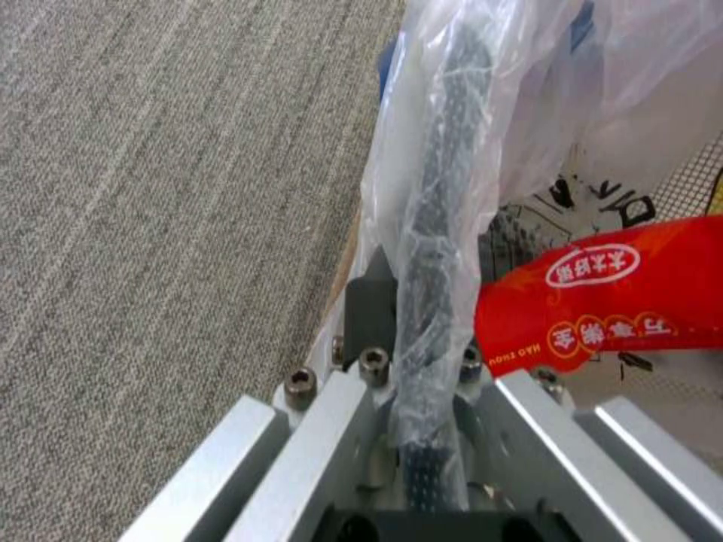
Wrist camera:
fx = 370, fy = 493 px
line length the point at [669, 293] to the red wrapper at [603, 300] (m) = 0.03
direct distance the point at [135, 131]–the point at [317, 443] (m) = 0.45
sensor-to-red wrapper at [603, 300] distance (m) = 0.21
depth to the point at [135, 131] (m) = 0.42
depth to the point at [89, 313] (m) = 0.36
